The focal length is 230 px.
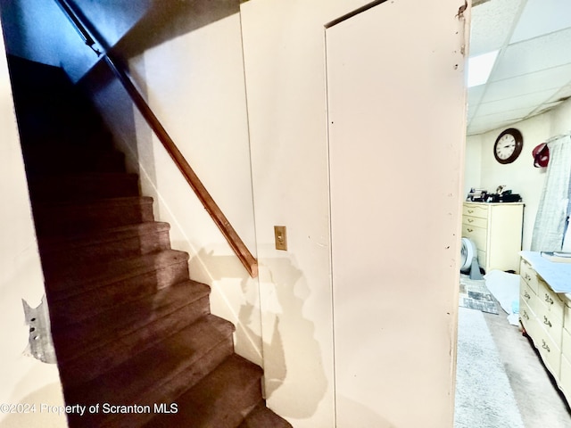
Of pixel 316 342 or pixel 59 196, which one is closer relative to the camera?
pixel 316 342

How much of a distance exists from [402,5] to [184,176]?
135cm

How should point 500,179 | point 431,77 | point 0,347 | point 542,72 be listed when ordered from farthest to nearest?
point 500,179 > point 542,72 > point 431,77 > point 0,347

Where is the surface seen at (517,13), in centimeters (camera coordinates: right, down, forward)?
(127, -109, 128)

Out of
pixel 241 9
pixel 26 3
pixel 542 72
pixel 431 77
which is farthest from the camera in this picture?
pixel 26 3

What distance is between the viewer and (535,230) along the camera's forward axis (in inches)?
120

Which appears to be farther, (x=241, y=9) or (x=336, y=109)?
(x=241, y=9)

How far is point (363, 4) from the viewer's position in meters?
0.82

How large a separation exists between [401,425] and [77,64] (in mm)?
3687

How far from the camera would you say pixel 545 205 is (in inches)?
113

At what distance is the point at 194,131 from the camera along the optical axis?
1.49 meters

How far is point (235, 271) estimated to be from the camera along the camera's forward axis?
1459mm

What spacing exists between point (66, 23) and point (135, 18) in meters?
1.37

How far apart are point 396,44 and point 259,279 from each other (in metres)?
1.18

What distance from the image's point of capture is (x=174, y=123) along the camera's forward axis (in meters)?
1.60

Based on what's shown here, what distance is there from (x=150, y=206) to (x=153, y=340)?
1.00 meters

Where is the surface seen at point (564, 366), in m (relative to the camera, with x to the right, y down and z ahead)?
(1.93, 1.05, 1.62)

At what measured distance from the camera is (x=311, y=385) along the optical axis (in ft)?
3.88

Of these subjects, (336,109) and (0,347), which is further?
(336,109)

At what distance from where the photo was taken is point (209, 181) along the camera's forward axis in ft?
4.87

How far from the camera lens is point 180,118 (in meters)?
1.55

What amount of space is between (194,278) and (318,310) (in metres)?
1.03

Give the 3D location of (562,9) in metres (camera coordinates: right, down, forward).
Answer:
(1.46, -1.08, 1.24)
